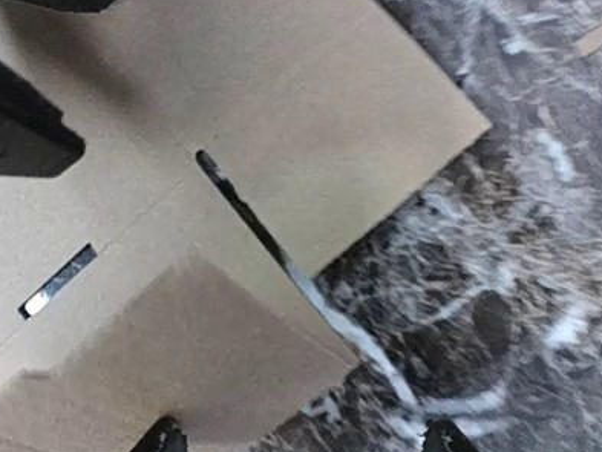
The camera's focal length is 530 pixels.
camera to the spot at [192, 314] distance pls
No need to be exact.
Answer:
I'd estimate 13 cm.
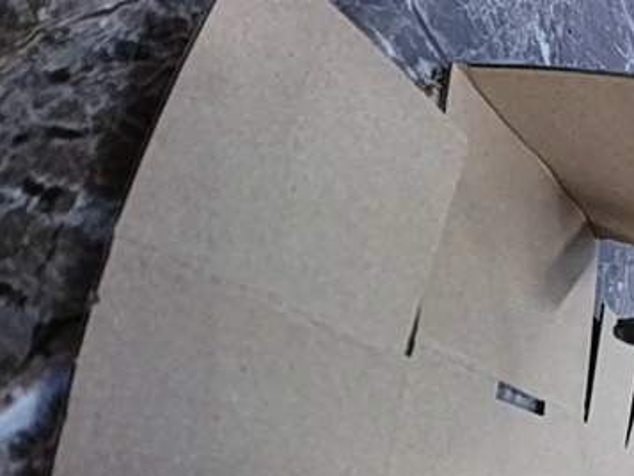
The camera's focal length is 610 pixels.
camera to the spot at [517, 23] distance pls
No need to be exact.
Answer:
I'd estimate 16 cm.
